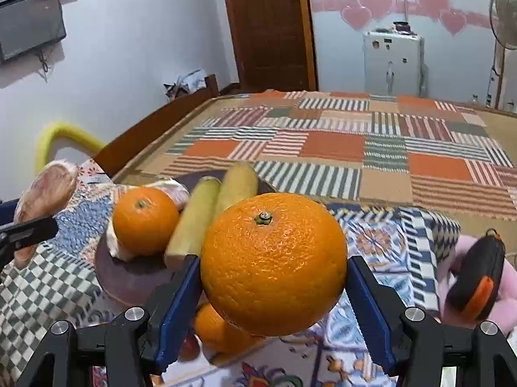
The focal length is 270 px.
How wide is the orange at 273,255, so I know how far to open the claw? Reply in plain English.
The span of the orange at 273,255 from edge to edge is 57mm.
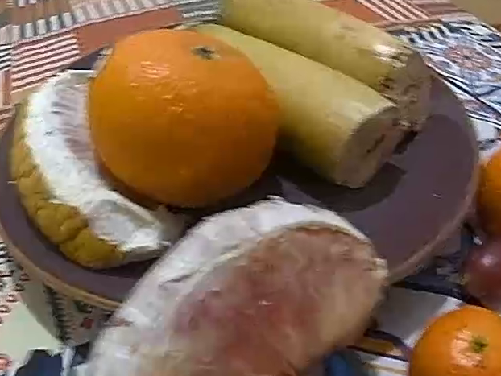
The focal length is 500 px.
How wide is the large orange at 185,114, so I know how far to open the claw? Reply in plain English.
The span of the large orange at 185,114 from edge to edge is 60mm.
